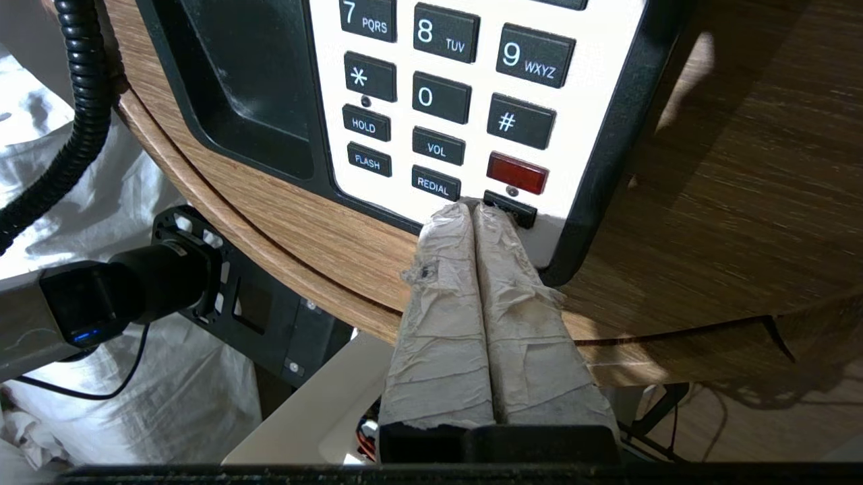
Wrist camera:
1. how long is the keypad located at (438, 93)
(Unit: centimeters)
1.5 cm
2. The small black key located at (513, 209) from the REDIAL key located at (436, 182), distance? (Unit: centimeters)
2.3 cm
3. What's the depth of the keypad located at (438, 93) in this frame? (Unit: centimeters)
10.5 cm
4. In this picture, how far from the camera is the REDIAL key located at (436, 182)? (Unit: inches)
4.9 in
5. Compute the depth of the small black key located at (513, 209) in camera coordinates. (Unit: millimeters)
119 mm
